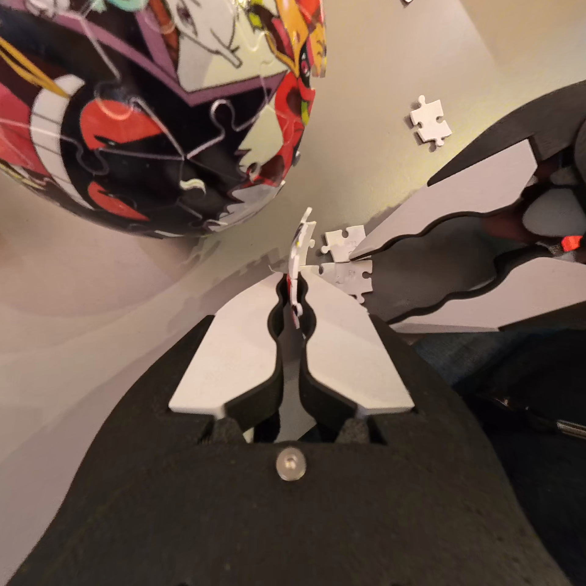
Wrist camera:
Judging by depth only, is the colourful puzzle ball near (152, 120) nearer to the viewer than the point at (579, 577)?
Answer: Yes.
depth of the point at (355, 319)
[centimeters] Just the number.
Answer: 9.3
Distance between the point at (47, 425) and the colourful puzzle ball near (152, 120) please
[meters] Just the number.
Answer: 0.195
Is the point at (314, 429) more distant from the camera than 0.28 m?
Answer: No.
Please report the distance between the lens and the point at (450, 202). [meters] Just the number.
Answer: 0.129
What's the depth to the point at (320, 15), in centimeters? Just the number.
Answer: 7.3
